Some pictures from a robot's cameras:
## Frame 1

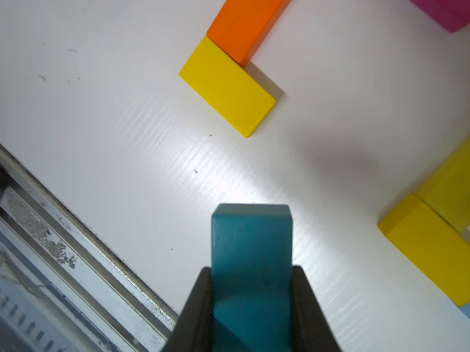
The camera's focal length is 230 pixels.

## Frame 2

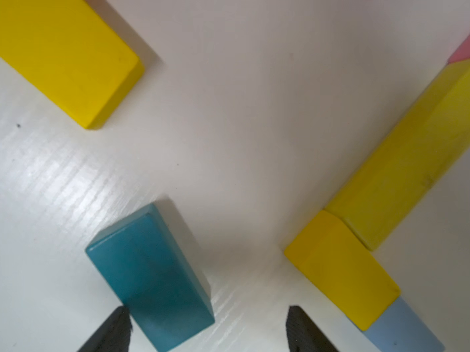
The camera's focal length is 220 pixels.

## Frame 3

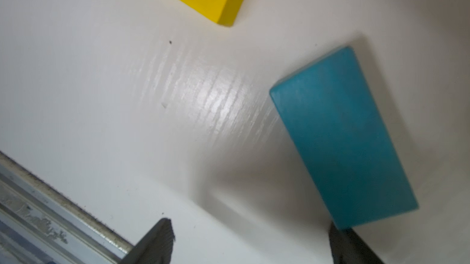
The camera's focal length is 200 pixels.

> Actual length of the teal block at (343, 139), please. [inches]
approximately 2.6 inches
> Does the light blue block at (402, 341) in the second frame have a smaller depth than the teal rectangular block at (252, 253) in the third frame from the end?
no
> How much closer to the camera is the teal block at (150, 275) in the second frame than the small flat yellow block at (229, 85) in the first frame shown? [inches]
2.2 inches
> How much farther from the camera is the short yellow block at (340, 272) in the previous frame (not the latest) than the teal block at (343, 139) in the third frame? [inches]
1.4 inches
